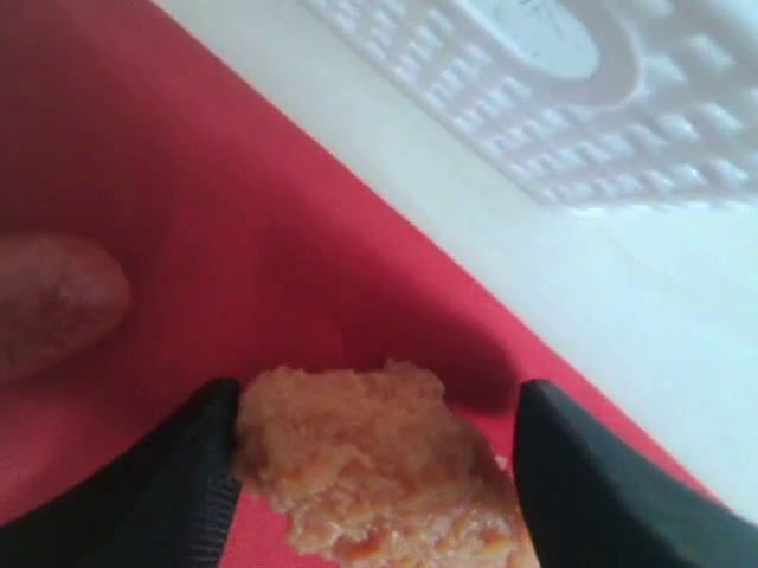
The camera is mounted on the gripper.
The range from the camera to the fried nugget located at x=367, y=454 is 106 mm.
